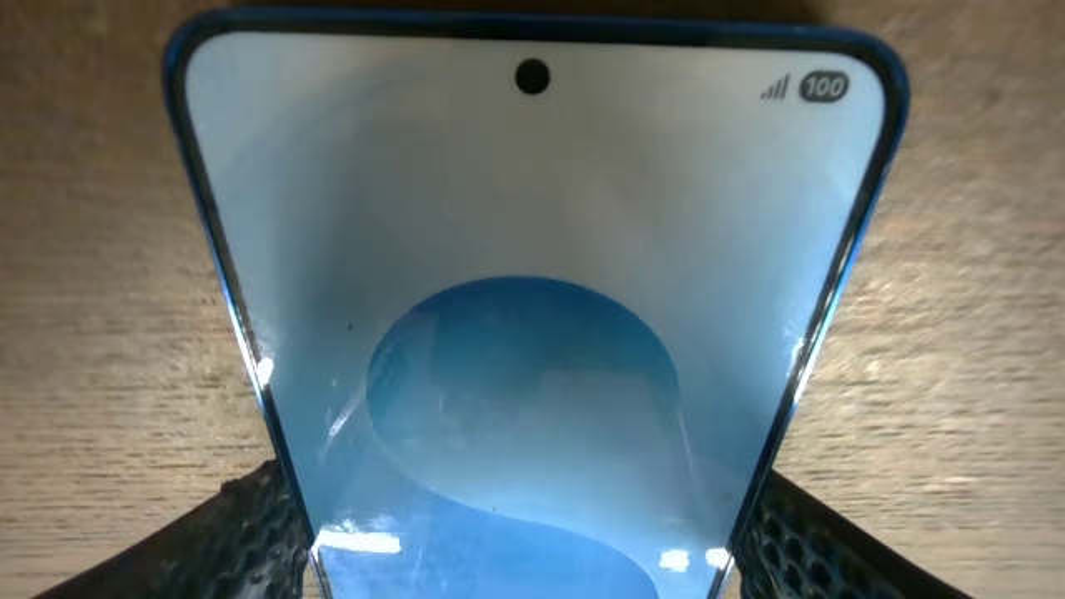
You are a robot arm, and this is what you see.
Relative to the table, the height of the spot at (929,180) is 0 centimeters.
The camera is 7 centimeters above the table.
